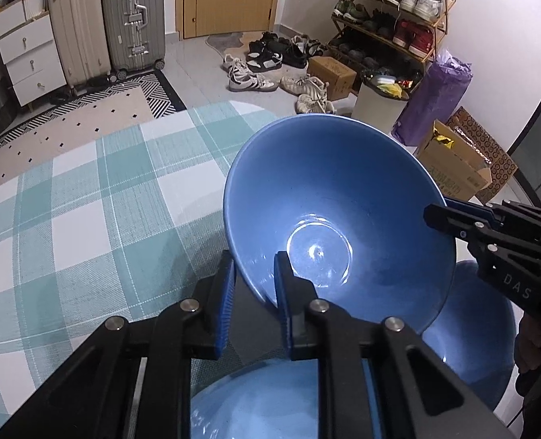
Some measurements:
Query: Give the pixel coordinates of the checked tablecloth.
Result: (72, 199)
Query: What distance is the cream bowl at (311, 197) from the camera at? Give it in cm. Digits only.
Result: no cream bowl visible
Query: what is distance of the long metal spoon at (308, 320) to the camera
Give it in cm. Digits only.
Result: no long metal spoon visible
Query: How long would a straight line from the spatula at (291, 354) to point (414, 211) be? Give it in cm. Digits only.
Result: not in the image
